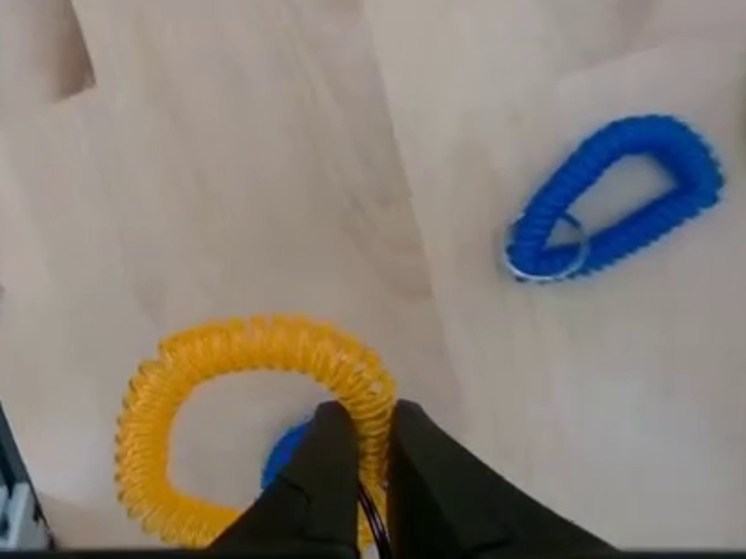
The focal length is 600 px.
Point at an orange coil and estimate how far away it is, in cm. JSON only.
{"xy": [298, 344], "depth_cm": 9.5}
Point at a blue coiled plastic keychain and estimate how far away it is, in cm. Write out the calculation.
Pixel: (656, 137)
Edge pixels: (573, 153), (633, 252)
Span in the image = sqrt((633 - 573)**2 + (252 - 153)**2) = 116 px
Physical span ~ 3.3 cm
Distance = focal length * physical span / span in the image = 600 * 3.3 / 116 = 17.1 cm
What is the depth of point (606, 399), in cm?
18.1
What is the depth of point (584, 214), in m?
0.171
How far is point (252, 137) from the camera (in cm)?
19.0
